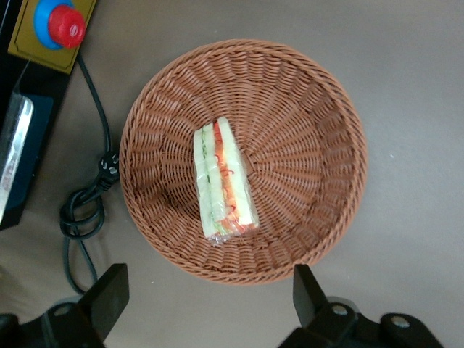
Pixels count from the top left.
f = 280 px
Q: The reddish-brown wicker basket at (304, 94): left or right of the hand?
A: Confirmed: right.
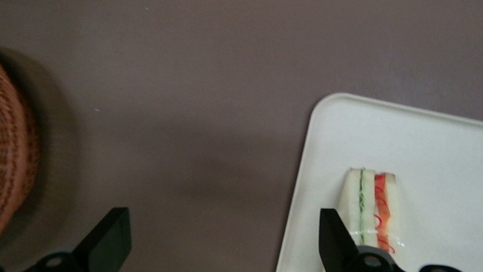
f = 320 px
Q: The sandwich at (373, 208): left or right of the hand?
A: Confirmed: right.
